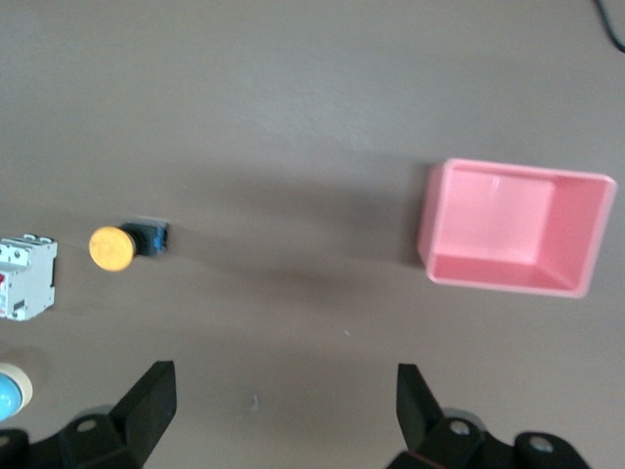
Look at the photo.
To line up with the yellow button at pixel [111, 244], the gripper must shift left.
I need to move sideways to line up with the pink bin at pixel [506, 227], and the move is 21.6 cm right.
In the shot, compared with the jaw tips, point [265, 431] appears lower.
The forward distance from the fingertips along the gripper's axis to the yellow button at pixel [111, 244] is 16.8 cm.
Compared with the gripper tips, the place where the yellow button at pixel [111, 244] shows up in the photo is higher.
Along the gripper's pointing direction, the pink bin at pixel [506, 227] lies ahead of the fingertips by 23.9 cm.
